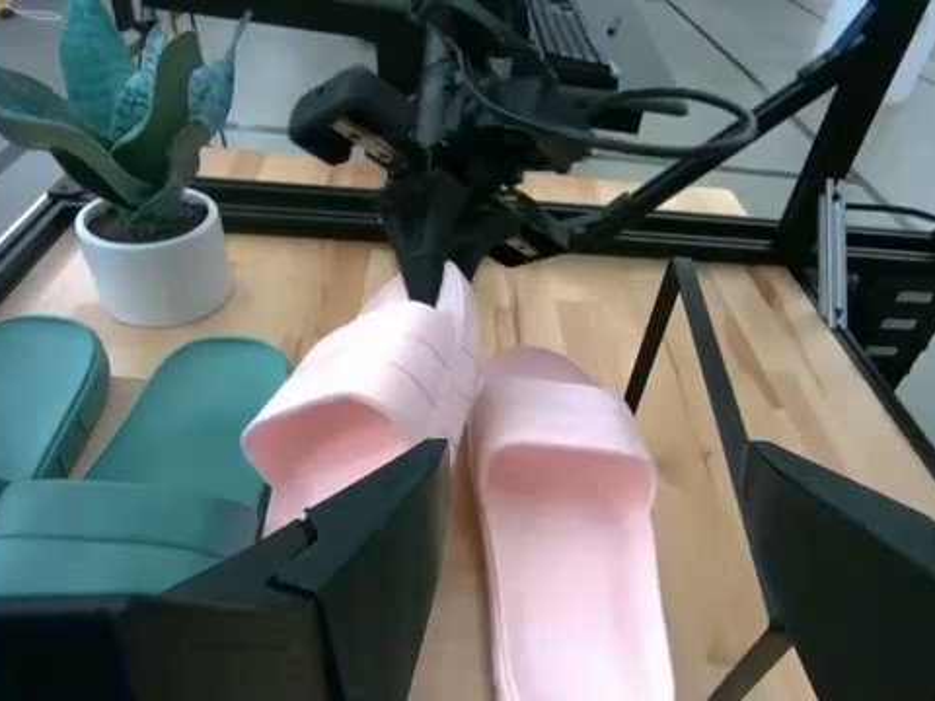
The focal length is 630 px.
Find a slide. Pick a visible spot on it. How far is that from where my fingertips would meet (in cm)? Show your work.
Where the fingertips would meet: pixel (599, 468), depth ≈ 11.0 cm
Slide: pixel (563, 464), depth ≈ 35.0 cm
Forward = object depth − fingertip depth = 35.0 − 11.0 = 24.0 cm
Right of the fingertips ≈ 0.3 cm
Down from the fingertips ≈ 4.0 cm
Total distance = √(forward² + right² + down²) = √(24.0² + 0.3² + 4.0²) = 24.3 cm
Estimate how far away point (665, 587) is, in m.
0.41
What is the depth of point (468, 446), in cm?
37.7
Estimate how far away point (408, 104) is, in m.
0.34
